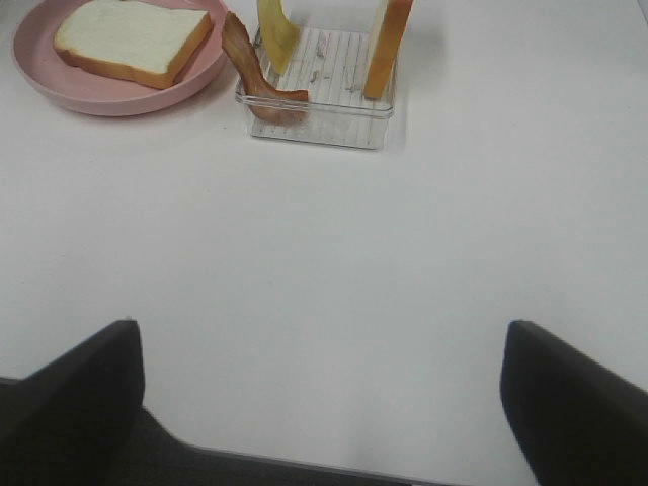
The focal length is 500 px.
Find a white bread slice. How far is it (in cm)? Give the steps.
Pixel: (143, 43)
Edge pixels: (57, 31), (193, 51)
Size in the image = sqrt((193 - 57)^2 + (51 - 31)^2) = 137 px
Actual size ≈ 12.9 cm
Distance from the camera = focal length * actual size / size in the image = 500 * 12.9 / 137 = 47.1 cm
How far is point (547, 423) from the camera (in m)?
0.10
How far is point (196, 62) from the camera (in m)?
0.49
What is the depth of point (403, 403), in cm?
31.6
